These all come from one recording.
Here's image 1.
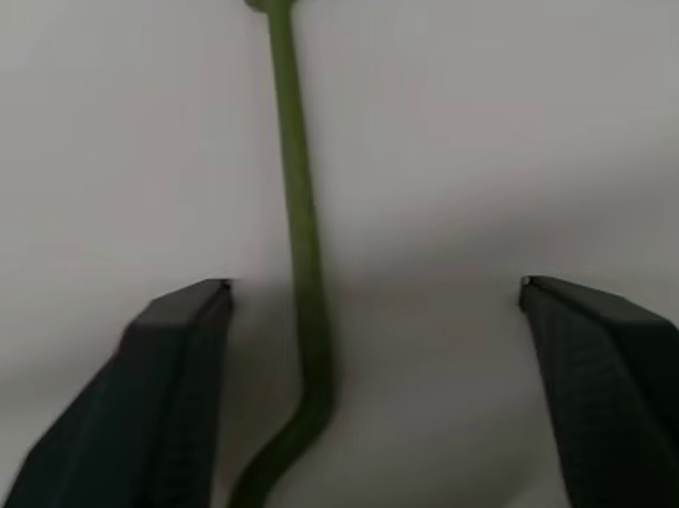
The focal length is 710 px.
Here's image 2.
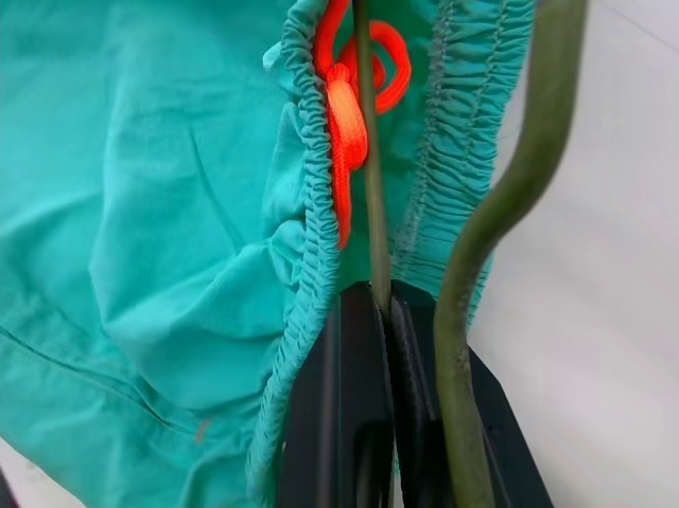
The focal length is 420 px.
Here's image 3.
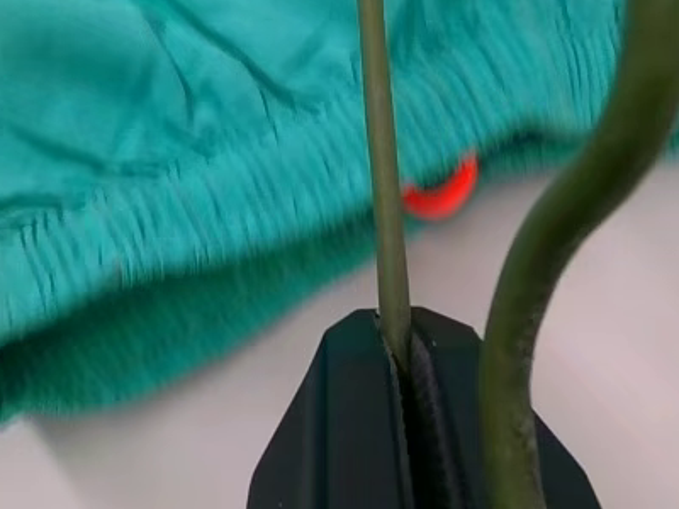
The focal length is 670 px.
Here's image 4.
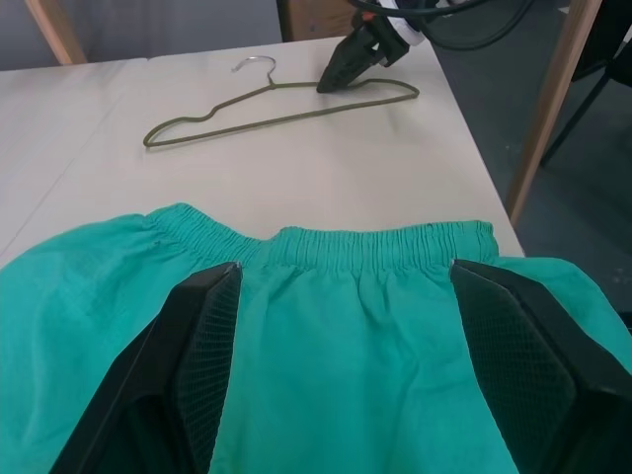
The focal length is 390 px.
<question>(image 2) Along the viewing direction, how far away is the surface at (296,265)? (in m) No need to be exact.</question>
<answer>0.10 m</answer>
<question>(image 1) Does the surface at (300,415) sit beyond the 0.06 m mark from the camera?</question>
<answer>yes</answer>
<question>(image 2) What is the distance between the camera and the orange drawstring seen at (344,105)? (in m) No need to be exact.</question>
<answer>0.08 m</answer>
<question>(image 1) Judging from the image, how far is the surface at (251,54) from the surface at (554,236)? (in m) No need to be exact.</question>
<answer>0.06 m</answer>
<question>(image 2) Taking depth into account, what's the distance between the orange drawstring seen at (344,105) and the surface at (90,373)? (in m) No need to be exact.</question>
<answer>0.11 m</answer>
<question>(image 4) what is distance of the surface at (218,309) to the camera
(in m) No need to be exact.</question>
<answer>0.08 m</answer>
